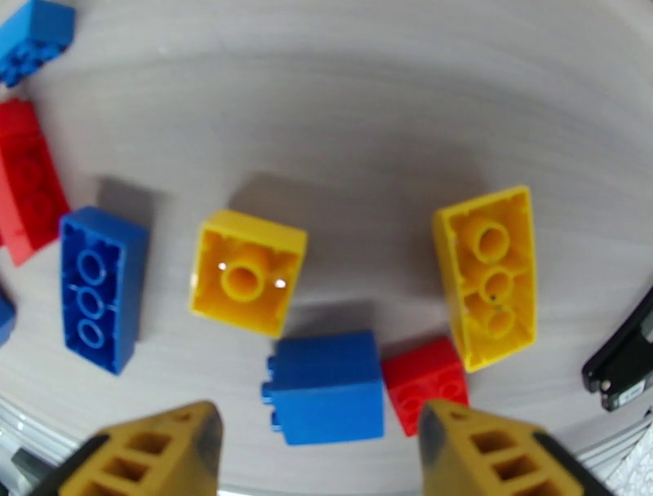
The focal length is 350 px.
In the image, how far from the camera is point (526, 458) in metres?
0.054

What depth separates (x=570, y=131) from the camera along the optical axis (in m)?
0.103

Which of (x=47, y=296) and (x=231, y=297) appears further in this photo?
(x=47, y=296)

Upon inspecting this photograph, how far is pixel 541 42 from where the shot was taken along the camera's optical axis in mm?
91

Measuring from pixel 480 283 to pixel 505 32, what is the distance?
9.5cm

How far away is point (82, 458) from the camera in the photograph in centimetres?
4.8

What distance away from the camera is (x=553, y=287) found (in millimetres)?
128

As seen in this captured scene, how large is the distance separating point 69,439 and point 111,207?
0.720 feet

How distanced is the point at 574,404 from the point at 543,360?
7.2 centimetres

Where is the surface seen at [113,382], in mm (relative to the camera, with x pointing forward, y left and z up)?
(148, 115, -71)

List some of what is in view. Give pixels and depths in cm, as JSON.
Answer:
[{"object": "blue brick", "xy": [327, 387], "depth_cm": 10.5}]

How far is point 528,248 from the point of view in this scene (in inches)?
3.85

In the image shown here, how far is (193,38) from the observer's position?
9.4 centimetres

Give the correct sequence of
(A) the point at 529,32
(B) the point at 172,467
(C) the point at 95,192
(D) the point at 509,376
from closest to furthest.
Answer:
(B) the point at 172,467 < (A) the point at 529,32 < (C) the point at 95,192 < (D) the point at 509,376

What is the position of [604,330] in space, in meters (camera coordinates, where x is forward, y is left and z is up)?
(0.139, -0.163, -0.046)

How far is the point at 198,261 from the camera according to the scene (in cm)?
9.8

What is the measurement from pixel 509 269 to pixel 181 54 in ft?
0.445

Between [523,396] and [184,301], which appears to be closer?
[184,301]
